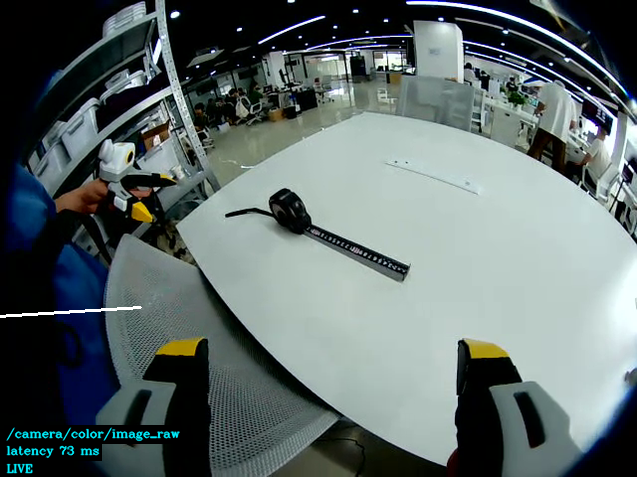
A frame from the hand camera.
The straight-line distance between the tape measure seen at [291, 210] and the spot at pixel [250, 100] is five hundred sixty-seven centimetres.
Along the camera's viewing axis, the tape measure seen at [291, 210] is forty-one centimetres out.
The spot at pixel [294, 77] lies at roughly four hundred sixty-three centimetres from the camera.
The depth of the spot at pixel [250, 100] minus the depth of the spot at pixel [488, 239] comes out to three hundred ninety-five centimetres.
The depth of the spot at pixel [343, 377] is twenty-five centimetres.
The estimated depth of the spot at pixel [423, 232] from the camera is forty centimetres.
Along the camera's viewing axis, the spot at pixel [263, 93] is four hundred thirty-three centimetres out.
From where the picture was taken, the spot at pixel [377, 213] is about forty-five centimetres away.
